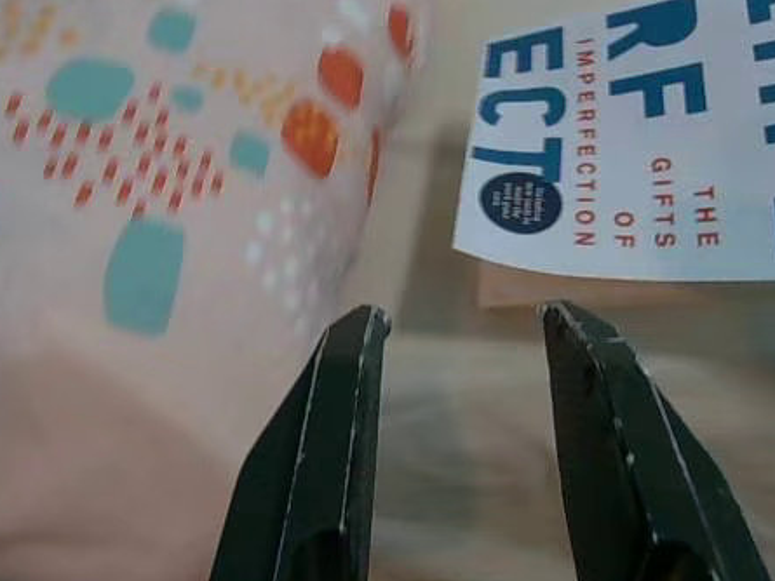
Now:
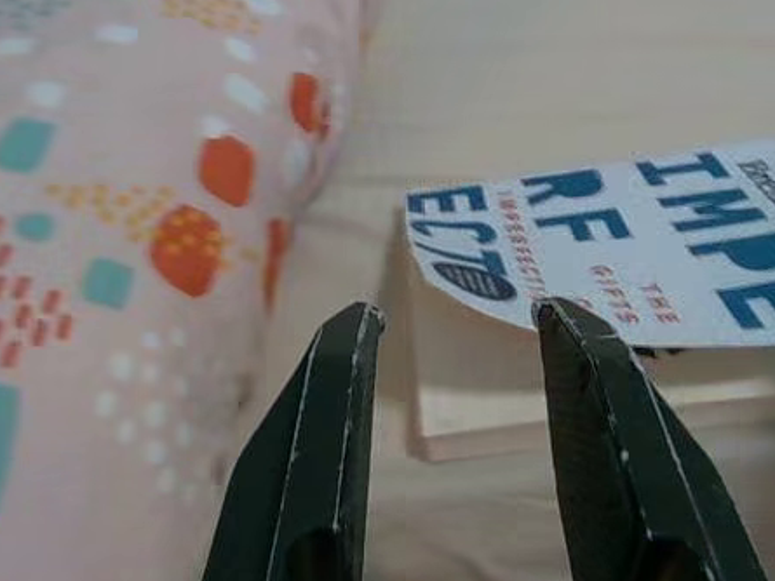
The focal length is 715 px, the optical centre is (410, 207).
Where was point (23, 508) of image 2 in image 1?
[189, 327]
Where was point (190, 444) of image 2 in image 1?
[316, 302]
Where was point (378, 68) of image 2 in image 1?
[450, 17]
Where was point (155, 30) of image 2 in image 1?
out of view
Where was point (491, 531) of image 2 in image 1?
hidden
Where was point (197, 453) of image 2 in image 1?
[320, 311]
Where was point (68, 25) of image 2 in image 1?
out of view
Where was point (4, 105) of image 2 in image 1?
out of view
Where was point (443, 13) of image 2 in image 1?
out of view
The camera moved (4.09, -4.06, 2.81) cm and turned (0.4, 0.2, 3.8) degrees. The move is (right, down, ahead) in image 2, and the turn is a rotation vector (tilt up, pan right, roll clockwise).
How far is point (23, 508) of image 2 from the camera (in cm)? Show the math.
In image 1: (189, 327)
Lens distortion: small
Without the rotation = (189, 327) rotated by (-0.4, -0.2, -3.8) degrees = (195, 347)
Disparity in x = 195 − 23 = 172 px
Pixels from centre = 195 − 410 = -215 px
Depth = (focal length × move right − pixels from centre × move ahead) ÷ disparity = (715 × 4.09 − (-215) × 2.81) ÷ 172 = (2924.35 − (-604.15)) ÷ 172 = 3528.5 ÷ 172 = 20.5 cm
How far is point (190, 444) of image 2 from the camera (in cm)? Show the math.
In image 1: (316, 302)
Lens distortion: small
Without the rotation = (316, 302) rotated by (-0.4, -0.2, -3.8) degrees = (320, 313)
Disparity in y = 313 − 444 = -131 px
Pixels from centre = 313 − 207 = 106 px
Depth = (focal length × move down − pixels from centre × move ahead) ÷ disparity = (715 × (-4.06) − 106 × 2.81) ÷ (-131) = (-2902.9 − 297.86) ÷ (-131) = -3200.76 ÷ (-131) = 24.4 cm
